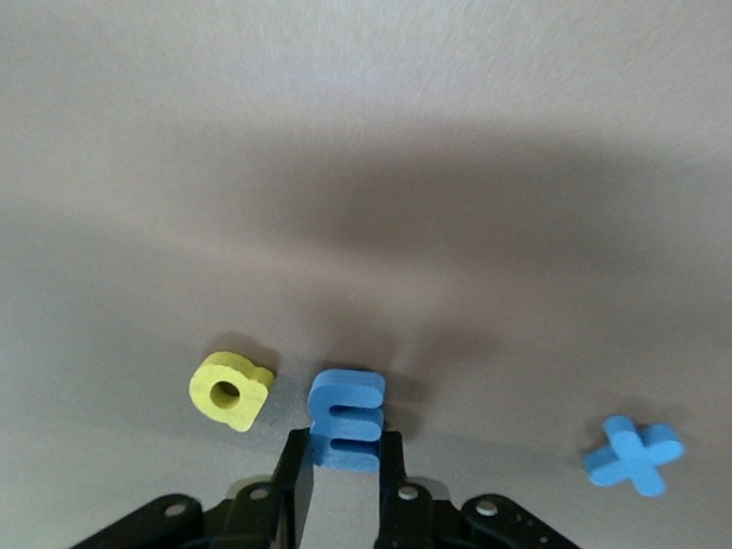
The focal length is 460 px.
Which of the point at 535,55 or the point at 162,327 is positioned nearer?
the point at 535,55

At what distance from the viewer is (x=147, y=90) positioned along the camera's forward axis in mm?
123

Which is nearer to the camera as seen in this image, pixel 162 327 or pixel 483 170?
pixel 483 170

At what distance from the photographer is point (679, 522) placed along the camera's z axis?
0.158m

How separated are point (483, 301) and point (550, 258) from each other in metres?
0.022

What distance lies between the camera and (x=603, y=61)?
4.20 inches

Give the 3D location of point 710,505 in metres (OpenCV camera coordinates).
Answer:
(0.118, 0.079, 0.154)

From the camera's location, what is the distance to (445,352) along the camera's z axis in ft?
0.470

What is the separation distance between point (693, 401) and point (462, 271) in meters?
0.084

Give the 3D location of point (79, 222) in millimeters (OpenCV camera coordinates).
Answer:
(-88, -16, 142)

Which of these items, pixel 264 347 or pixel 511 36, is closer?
pixel 511 36

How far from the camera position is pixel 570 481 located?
0.516 ft

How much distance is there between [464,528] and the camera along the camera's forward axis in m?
0.107

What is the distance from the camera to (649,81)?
107 millimetres

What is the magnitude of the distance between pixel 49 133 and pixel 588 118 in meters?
0.146

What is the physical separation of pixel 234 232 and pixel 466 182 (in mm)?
68

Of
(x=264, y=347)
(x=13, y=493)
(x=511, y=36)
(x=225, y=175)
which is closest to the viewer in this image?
(x=511, y=36)

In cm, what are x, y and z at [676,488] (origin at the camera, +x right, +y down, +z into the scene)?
(10.6, 7.3, 15.3)

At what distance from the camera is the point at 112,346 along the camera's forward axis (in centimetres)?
15.9

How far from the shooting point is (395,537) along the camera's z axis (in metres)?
0.092

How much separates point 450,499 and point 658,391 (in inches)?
3.18

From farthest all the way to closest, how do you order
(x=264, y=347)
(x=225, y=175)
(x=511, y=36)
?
(x=264, y=347)
(x=225, y=175)
(x=511, y=36)

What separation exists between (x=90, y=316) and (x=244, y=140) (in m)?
0.083
